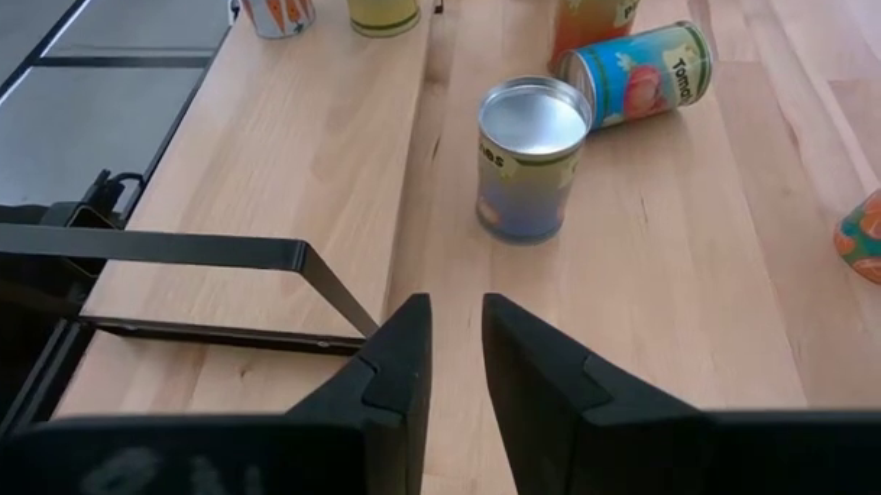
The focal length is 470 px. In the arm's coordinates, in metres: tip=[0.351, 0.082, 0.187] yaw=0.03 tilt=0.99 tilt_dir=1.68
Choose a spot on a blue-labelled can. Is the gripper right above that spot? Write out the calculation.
Blue-labelled can: at (637, 75)
Spot straight below the gripper: (471, 474)
Gap right in the image ~ 0.141 m
Gap up in the image ~ 0.258 m
Image right, in the arm's axes = (cos(yaw), sin(yaw)) = (cos(0.03), sin(0.03)) = (1.000, 0.030)
Image up, in the arm's axes = (-sin(yaw), cos(yaw)) = (-0.030, 1.000)
Move = gap right * image right + gap up * image up = 0.141 * (1.000, 0.030) + 0.258 * (-0.030, 1.000) = (0.133, 0.262) m
Goal = tip + move = (0.351, 0.082) + (0.133, 0.262) = (0.484, 0.344) m
Distance to move = sqrt(0.133**2 + 0.262**2) = 0.294 m
Lined up (within 0.02 m)? 0.294 >= 0.02, so no
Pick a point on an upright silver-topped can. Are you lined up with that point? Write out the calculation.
Upright silver-topped can: at (531, 158)
Spot straight below the gripper: (471, 474)
Gap right in the image ~ 0.044 m
Gap up in the image ~ 0.148 m
Image right, in the arm's axes = (cos(yaw), sin(yaw)) = (cos(0.03), sin(0.03)) = (1.000, 0.030)
Image up, in the arm's axes = (-sin(yaw), cos(yaw)) = (-0.030, 1.000)
Move = gap right * image right + gap up * image up = 0.044 * (1.000, 0.030) + 0.148 * (-0.030, 1.000) = (0.040, 0.149) m
Goal = tip + move = (0.351, 0.082) + (0.040, 0.149) = (0.391, 0.231) m
Distance to move = sqrt(0.040**2 + 0.149**2) = 0.154 m
Lined up (within 0.02 m)? 0.154 >= 0.02, so no
